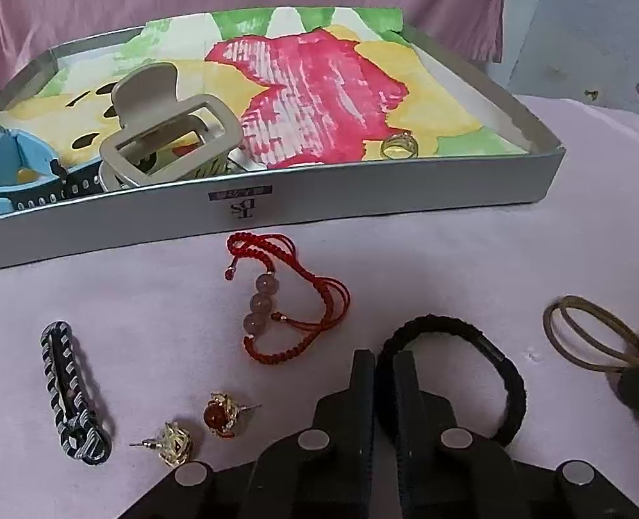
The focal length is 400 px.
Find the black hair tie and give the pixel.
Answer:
(489, 380)

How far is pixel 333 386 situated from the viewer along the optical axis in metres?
0.124

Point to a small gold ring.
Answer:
(401,145)

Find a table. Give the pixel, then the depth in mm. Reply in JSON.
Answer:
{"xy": [611, 213], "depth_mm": 204}

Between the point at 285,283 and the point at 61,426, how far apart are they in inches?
3.86

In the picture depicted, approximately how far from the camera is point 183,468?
6.9 centimetres

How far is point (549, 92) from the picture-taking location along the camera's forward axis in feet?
3.634

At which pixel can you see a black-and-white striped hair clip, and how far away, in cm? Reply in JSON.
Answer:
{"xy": [70, 395], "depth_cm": 10.7}

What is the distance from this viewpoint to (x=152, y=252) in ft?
0.503

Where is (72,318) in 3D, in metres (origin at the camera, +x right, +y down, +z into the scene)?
(-0.097, 0.022, 0.130)

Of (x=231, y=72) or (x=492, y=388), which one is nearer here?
(x=492, y=388)

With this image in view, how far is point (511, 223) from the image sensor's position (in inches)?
7.32

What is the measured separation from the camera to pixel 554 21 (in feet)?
3.234

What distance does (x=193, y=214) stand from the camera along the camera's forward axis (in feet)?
0.484

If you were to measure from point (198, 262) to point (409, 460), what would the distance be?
112 millimetres

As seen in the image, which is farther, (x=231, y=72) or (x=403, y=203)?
(x=231, y=72)

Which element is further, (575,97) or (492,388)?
(575,97)

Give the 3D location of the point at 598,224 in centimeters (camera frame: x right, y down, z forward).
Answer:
(16.8, -2.2, 19.5)

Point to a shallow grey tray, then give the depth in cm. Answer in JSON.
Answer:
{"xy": [259, 215], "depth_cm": 15.7}

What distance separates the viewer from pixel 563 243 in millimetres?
179

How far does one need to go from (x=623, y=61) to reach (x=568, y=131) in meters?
0.954

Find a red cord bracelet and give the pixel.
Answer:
(285, 302)

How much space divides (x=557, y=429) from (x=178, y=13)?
96.7 centimetres
